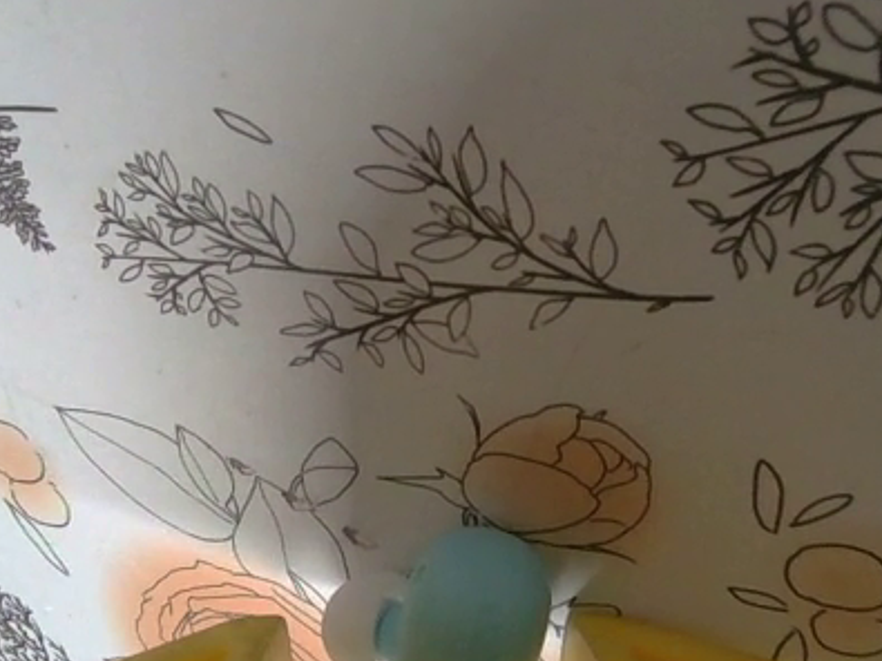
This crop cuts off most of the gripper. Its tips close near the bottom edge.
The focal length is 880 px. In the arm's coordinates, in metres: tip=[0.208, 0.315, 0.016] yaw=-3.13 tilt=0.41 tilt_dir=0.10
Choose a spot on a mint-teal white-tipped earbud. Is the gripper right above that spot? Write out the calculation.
Mint-teal white-tipped earbud: at (456, 621)
Spot straight below the gripper: (428, 650)
Gap right in the picture ≈ 0.005 m
Gap up in the picture ≈ 0.011 m
Picture right, in the arm's axes = (cos(yaw), sin(yaw)) = (cos(-3.13), sin(-3.13)) = (-1.000, -0.012)
Picture up, in the arm's axes = (-sin(yaw), cos(yaw)) = (0.012, -1.000)
Move = gap right × picture right + gap up × picture up = 0.005 × (-1.000, -0.012) + 0.011 × (0.012, -1.000) = (-0.005, -0.011) m
Goal = tip + move = (0.208, 0.315) + (-0.005, -0.011) = (0.203, 0.304) m
Length of the move = √((-0.005)² + (-0.011)²) = 0.012 m
Lined up (within 0.02 m)? 0.012 < 0.02, so yes
